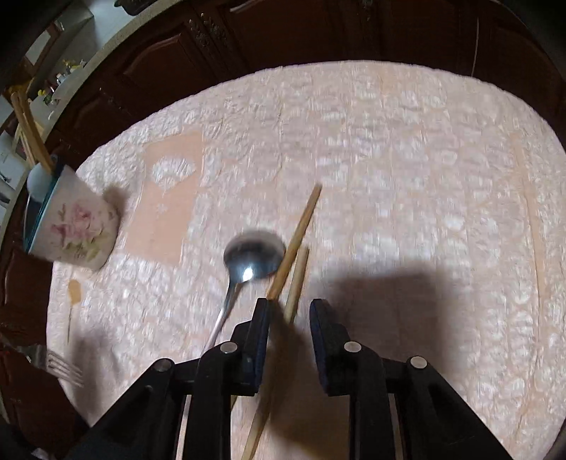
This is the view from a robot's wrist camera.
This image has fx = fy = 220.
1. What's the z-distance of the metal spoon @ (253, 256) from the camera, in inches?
5.6 in
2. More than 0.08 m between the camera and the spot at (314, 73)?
Yes
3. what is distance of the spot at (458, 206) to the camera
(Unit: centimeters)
11.2 cm
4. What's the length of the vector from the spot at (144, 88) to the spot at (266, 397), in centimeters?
82.6 cm
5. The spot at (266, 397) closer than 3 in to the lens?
No
